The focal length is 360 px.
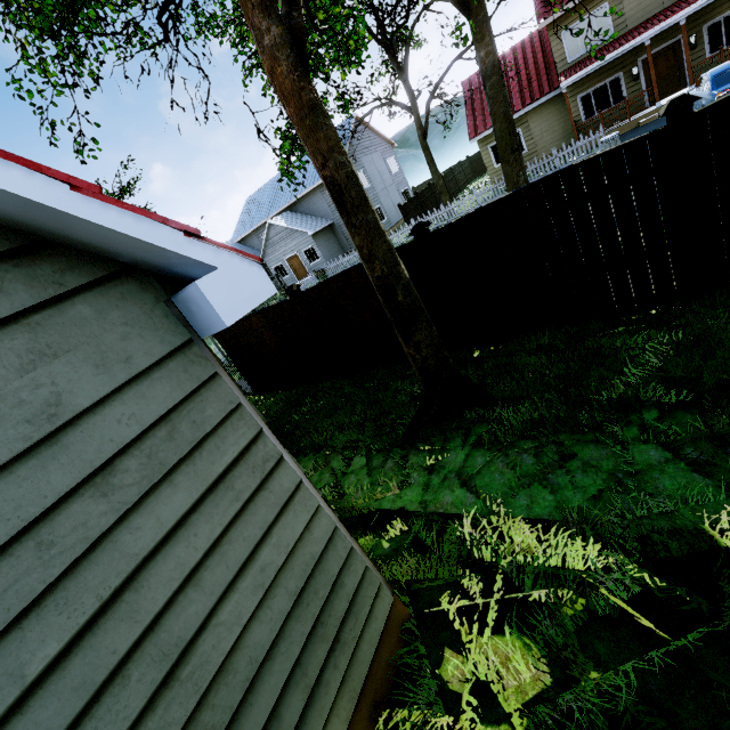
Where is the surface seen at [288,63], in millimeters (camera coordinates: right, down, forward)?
(-867, -3397, 4109)

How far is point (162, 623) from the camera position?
6.01 feet

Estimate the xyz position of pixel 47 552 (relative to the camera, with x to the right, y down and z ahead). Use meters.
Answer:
(-1.35, 0.80, 1.55)

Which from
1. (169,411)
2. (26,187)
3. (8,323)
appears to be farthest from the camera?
(169,411)

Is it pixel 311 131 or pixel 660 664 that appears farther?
pixel 311 131

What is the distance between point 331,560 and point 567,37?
85.0 ft

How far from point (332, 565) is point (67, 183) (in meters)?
2.79

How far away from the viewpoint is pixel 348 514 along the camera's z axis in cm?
503

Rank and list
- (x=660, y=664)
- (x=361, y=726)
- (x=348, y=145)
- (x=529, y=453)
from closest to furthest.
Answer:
(x=660, y=664)
(x=361, y=726)
(x=529, y=453)
(x=348, y=145)

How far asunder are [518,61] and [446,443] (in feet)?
86.8

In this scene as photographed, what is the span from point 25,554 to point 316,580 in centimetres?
170

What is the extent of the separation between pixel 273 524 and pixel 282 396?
26.4 feet

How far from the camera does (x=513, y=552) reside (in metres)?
3.35

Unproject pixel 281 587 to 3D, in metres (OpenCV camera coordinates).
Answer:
(-0.55, 1.45, 2.38)

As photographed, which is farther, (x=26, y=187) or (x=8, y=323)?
(x=8, y=323)

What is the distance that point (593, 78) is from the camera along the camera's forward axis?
18.7 metres

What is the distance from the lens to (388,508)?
4.63 metres

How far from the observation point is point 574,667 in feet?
8.23

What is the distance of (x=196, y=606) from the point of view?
1964 millimetres

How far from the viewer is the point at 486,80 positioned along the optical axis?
1471 cm

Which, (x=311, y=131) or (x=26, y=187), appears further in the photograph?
(x=311, y=131)

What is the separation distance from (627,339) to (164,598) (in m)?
6.00

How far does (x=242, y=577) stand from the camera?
2.20 metres
